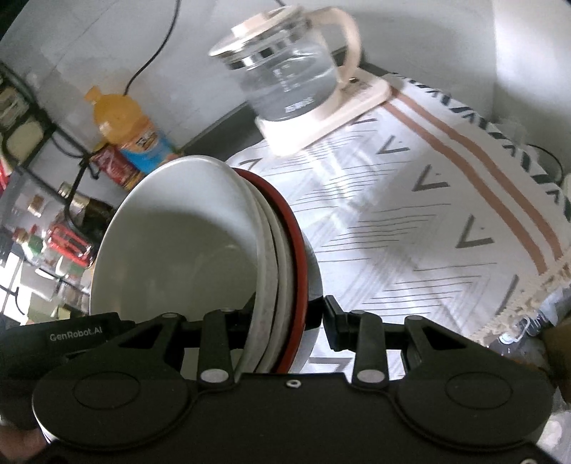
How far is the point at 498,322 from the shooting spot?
0.18 meters

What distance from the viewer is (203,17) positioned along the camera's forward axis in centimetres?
32.3

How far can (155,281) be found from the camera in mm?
183

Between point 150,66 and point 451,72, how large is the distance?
0.75m

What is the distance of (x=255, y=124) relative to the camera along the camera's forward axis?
478 millimetres

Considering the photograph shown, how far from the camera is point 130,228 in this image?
0.17 meters

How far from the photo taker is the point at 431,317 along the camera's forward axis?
21.3 cm

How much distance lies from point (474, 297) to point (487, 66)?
33.11 inches

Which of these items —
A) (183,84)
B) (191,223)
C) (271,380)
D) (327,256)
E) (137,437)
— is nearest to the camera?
(137,437)

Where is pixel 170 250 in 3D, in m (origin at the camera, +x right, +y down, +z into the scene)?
(-0.092, 0.010, 0.186)

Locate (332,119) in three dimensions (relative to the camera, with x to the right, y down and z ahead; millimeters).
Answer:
(59, -174, 367)

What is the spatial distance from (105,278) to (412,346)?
19.0 cm

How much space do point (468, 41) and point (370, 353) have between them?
0.86 meters

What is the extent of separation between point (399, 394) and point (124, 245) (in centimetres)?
19.0

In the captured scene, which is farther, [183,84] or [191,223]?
[183,84]

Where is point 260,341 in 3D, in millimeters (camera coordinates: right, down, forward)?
(-11, 37, 89)

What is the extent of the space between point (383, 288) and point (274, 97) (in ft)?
0.93

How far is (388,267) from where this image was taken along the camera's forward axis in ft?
0.83

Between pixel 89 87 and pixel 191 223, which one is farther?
pixel 89 87

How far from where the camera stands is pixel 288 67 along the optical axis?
0.30 metres

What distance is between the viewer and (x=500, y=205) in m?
0.22

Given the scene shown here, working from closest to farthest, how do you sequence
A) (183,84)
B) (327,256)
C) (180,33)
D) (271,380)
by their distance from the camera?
(271,380)
(327,256)
(180,33)
(183,84)
